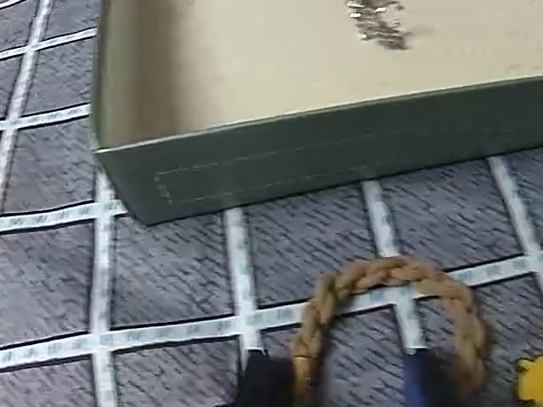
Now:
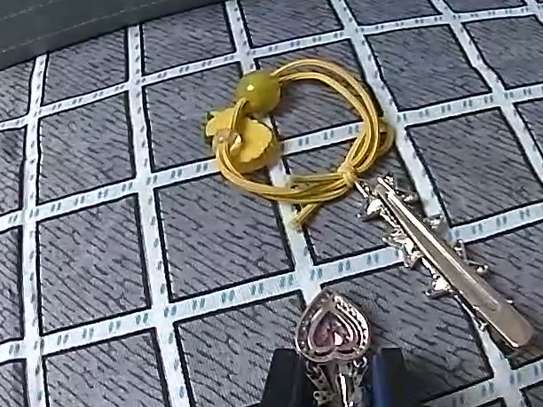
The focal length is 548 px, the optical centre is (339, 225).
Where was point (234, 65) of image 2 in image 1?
[525, 277]
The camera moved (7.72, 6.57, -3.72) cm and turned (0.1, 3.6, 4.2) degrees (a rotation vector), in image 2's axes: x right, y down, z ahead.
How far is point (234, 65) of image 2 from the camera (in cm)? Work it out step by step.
Match in image 1: (525, 277)
Lens distortion: too large to triangulate
Depth by eye ≈ 17.9 cm
